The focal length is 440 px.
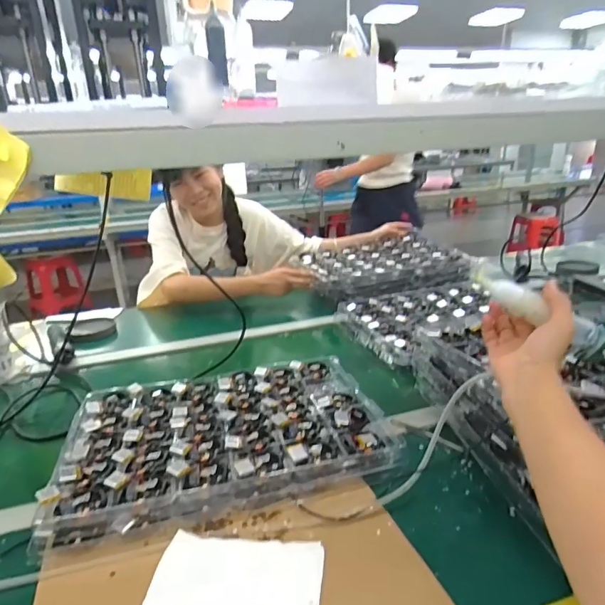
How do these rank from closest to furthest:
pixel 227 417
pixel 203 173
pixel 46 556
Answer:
pixel 46 556
pixel 227 417
pixel 203 173

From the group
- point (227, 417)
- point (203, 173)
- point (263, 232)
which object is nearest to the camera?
point (227, 417)

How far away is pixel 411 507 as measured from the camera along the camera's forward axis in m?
0.531

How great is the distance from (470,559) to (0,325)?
892 mm

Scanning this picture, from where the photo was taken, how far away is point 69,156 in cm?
49.8

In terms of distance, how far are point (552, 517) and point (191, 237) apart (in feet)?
4.016

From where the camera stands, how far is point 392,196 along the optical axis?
2530 mm

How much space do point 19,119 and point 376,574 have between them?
58.7 centimetres

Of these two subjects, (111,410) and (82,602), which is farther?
(111,410)

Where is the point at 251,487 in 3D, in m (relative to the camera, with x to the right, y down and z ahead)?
(-0.061, 0.220, 0.530)

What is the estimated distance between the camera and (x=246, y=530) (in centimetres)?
50.2

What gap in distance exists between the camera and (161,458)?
57.9 centimetres

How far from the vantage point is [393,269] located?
3.956 ft

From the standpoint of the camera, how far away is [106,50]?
23.08 inches

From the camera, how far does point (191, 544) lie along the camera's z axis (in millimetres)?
478

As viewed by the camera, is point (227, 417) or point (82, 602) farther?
point (227, 417)

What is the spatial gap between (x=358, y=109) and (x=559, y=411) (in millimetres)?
400

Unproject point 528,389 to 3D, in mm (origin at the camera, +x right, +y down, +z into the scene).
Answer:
(197, 76, 387)

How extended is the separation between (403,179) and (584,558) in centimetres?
226.3

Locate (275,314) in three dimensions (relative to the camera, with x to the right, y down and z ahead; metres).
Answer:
(-0.081, 0.037, 1.321)

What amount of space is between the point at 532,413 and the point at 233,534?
34.2 cm

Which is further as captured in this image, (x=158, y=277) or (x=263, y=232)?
(x=263, y=232)

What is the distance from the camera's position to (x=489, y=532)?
488 millimetres
